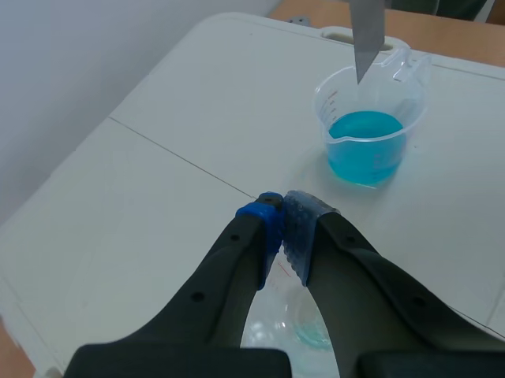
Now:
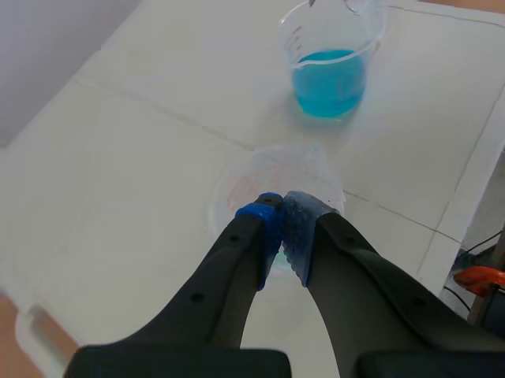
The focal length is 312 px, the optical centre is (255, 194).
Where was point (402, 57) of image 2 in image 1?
[442, 119]
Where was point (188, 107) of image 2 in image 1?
[215, 160]
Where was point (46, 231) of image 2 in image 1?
[68, 283]
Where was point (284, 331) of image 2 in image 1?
out of view
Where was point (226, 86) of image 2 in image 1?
[254, 140]
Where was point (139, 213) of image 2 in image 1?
[161, 273]
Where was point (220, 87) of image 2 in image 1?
[249, 140]
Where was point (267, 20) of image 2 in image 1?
[298, 70]
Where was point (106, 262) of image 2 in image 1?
[124, 325]
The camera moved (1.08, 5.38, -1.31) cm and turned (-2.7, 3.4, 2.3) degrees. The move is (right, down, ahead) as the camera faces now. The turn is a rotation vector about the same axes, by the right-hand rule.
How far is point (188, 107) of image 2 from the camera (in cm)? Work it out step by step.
In image 1: (215, 160)
Lens distortion: small
With the camera's turn undone = (215, 160) rotated by (2.7, -3.4, -2.3) degrees = (194, 147)
Shift in y = 147 - 107 = 40 px
Pixels from centre = 147 - 194 = -47 px
Depth = (focal length * move down - pixels from centre * move ahead) / shift = (312 * 5.38 - (-47) * (-1.31)) / 40 = (1678.56 - 61.57) / 40 = 1616.99 / 40 = 40.4 cm
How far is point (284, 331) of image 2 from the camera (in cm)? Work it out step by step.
In image 1: out of view, so can't triangulate
Depth by eye: about 26.2 cm
